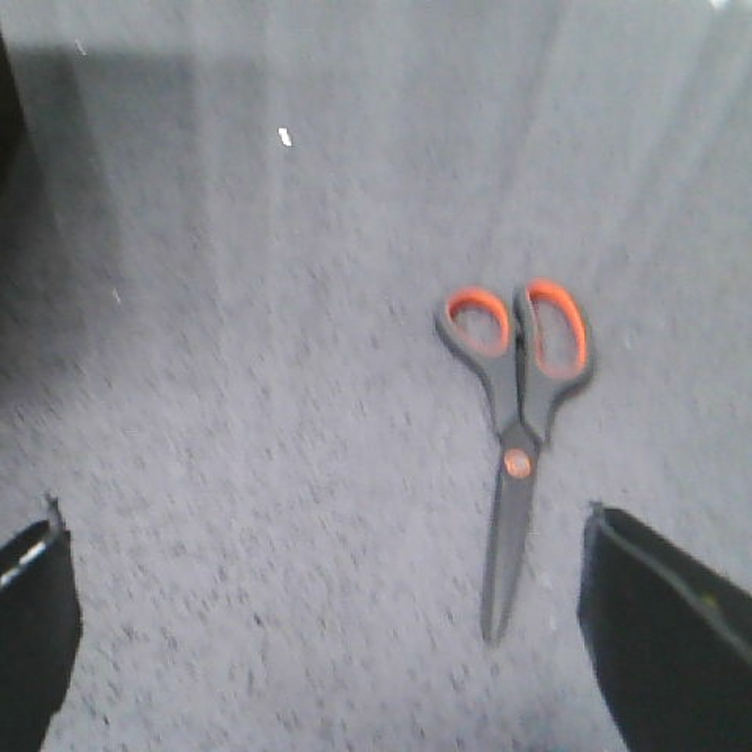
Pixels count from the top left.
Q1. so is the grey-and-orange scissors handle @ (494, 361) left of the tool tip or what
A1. No.

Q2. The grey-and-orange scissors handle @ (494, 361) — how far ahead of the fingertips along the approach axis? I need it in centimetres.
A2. 24.8 cm.

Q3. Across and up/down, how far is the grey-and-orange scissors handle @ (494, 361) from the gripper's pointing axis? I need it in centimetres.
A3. Right by 8.2 cm, down by 6.0 cm.

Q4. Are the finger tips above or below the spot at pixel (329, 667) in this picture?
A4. Above.

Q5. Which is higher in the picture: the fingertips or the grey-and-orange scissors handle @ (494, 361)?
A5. The grey-and-orange scissors handle @ (494, 361).

